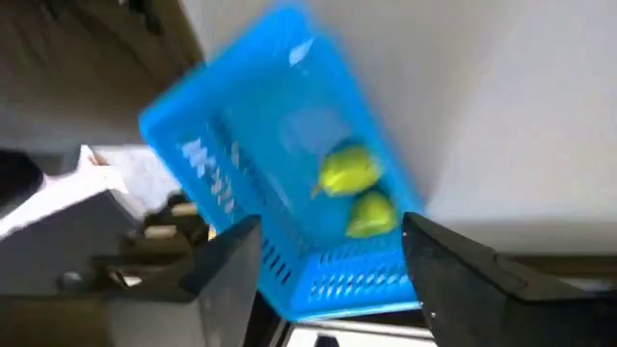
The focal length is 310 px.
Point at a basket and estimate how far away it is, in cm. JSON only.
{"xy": [280, 145], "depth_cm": 21.8}
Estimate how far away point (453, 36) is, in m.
0.15
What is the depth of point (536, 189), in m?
0.17
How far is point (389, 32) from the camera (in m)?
0.16
